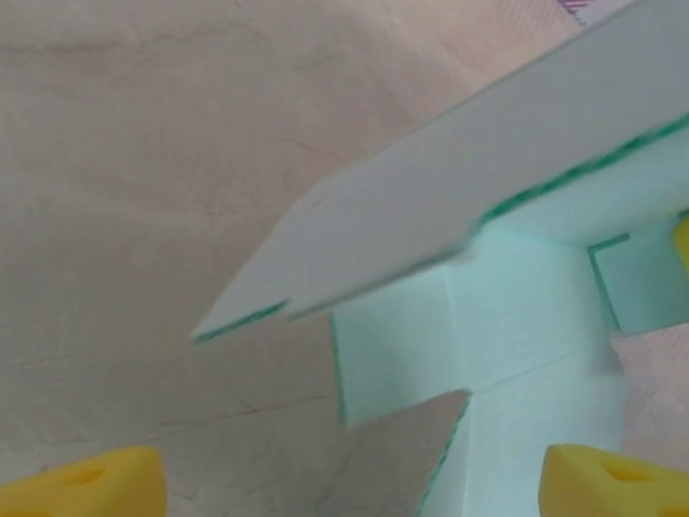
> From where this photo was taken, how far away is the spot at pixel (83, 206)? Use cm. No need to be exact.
Somewhere near 20 cm.
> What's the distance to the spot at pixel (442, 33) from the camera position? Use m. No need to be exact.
Estimated at 0.42 m.
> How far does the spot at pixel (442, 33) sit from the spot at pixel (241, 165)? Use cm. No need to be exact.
It comes to 24 cm.
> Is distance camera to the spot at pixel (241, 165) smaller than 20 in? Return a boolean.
True
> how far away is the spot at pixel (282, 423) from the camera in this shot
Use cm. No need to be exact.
I'd estimate 23 cm.
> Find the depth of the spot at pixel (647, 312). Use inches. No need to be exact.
Estimated at 9 in.
